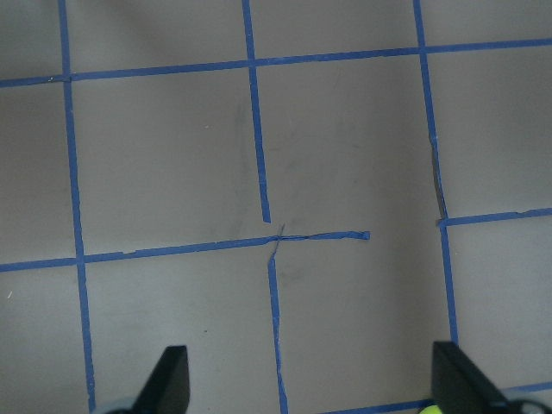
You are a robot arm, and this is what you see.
At what distance from the camera does point (235, 382) appear, in m? Return JSON. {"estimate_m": 0.516}
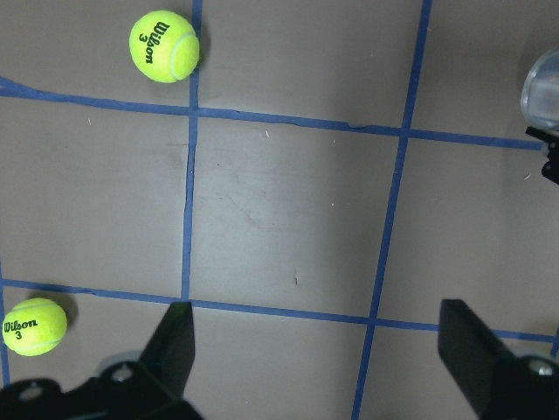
At what distance from the camera does point (303, 343) appear, in m? Return JSON. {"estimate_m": 0.527}
